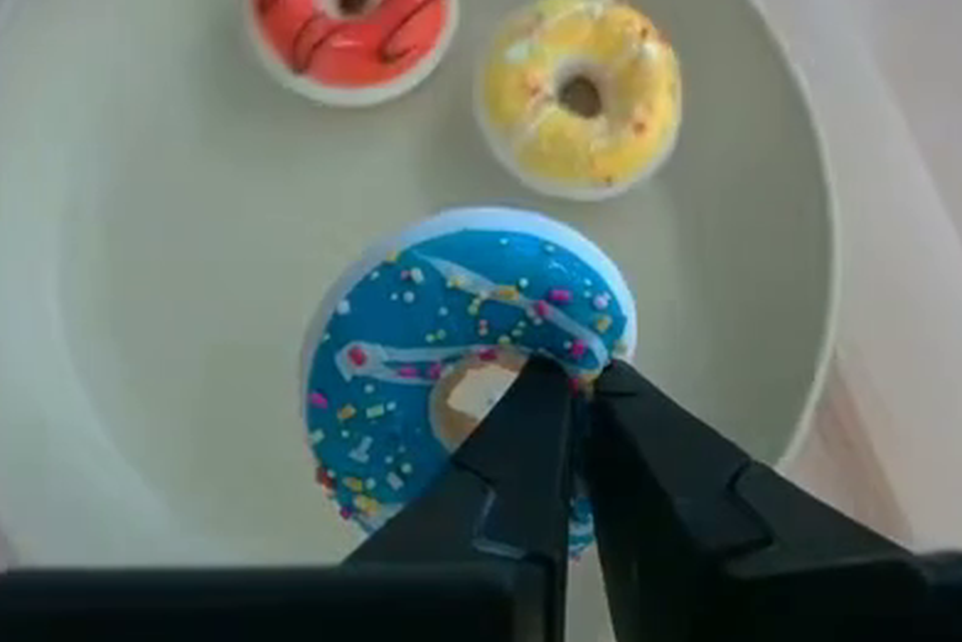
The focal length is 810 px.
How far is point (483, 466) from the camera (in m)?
0.075
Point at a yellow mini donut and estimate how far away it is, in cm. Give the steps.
Location: (576, 82)
Edge pixels: (478, 95), (680, 95)
Apparent span = 680 - 478 = 202 px
Physical span ~ 4.8 cm
Distance = focal length * physical span / apparent span = 810 * 4.8 / 202 = 19.2 cm
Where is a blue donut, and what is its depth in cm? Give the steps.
Location: (488, 284)
Edge pixels: (310, 434), (590, 242)
Apparent span = sqrt((590 - 310)**2 + (434 - 242)**2) = 340 px
Physical span ~ 4.5 cm
Distance = focal length * physical span / apparent span = 810 * 4.5 / 340 = 10.7 cm
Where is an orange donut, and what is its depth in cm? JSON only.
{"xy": [353, 11], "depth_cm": 19.1}
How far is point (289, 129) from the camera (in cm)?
20.0
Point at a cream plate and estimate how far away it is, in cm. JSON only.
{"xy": [161, 200], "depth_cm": 19.5}
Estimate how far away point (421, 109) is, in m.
0.202
